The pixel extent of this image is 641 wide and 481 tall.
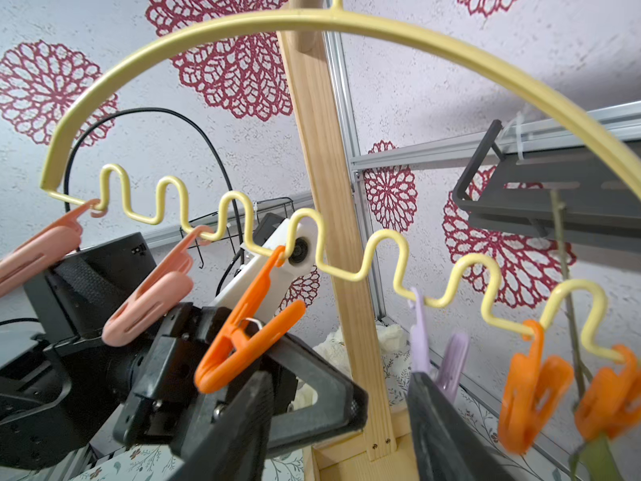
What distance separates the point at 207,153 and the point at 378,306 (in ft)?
1.95

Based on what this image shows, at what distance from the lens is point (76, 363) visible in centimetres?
19.0

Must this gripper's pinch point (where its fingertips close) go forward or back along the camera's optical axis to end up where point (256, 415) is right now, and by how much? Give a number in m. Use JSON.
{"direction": "back", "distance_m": 0.018}

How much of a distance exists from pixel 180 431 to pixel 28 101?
2.143 feet

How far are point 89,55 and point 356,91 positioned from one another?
52.5 centimetres

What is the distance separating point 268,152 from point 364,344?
0.47 meters

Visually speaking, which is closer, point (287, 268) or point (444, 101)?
point (287, 268)

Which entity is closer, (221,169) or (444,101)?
(444,101)

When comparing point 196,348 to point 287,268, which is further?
point 287,268

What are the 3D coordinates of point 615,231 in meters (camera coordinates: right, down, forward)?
(0.227, -0.007, 0.190)

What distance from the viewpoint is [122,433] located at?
0.418 ft

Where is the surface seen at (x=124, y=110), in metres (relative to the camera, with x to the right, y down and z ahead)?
(-0.379, -0.238, 0.548)

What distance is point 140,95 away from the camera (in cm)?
55.4

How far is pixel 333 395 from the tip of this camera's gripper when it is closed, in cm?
3.8

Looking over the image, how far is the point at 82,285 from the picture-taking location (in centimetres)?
17.5

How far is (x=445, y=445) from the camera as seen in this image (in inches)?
2.43

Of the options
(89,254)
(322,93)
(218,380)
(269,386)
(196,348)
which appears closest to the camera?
(269,386)

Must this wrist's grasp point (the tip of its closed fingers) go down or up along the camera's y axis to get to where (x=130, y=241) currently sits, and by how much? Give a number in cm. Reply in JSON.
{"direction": "up", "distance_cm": 4.9}

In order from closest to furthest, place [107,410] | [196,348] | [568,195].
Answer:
[196,348] → [107,410] → [568,195]

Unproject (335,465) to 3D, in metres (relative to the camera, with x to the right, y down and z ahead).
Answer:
(0.025, 0.330, 0.428)

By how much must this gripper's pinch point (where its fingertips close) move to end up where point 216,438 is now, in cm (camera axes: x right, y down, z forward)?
(-3.2, -0.5, -2.9)

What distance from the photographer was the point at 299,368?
14.0cm

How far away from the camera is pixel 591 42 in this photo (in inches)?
9.45

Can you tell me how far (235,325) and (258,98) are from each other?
23.74 inches

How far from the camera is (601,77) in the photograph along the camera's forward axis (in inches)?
9.45

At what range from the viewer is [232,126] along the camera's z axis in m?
0.62

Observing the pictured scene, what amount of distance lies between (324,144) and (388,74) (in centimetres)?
31.5
